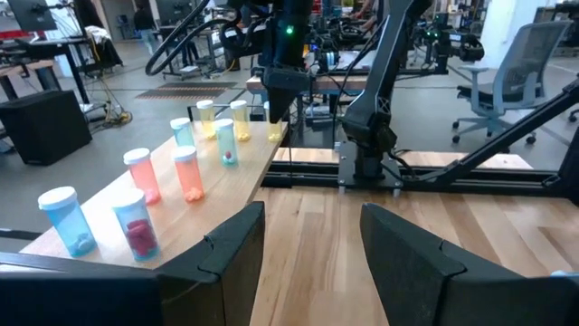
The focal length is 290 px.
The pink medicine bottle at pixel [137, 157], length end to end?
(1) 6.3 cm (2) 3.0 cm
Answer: 1
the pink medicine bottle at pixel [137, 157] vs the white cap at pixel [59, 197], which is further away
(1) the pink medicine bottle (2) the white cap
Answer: 1
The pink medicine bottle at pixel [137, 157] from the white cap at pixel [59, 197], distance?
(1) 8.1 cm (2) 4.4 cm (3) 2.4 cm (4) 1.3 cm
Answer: 1
